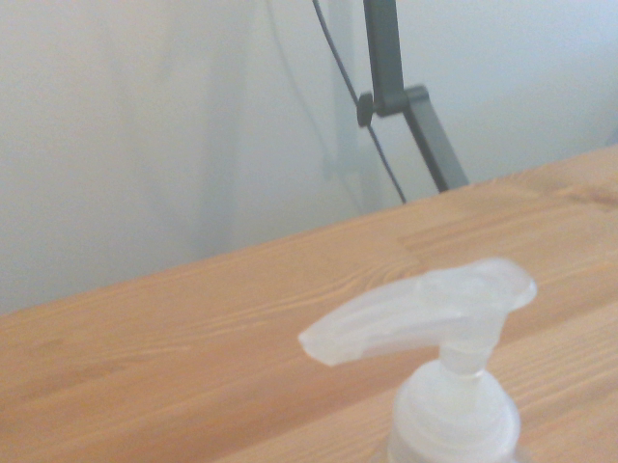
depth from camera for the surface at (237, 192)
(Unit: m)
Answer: Roughly 0.803 m.
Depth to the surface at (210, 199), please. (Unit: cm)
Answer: Roughly 79.0 cm.
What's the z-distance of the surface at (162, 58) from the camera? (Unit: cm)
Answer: Roughly 67.0 cm.
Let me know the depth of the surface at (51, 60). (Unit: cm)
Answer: Roughly 62.3 cm.
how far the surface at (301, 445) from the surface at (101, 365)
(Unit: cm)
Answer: Roughly 13.3 cm.
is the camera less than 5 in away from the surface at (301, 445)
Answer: No.
